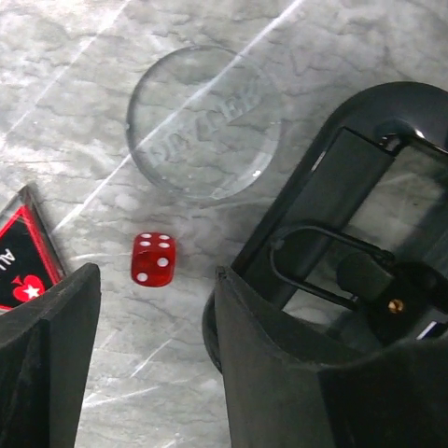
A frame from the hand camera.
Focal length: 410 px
The red dice at x=154, y=245 has a width of 18 millimetres.
The distance between the lens and the red dice at x=154, y=245 is 167 millimetres.
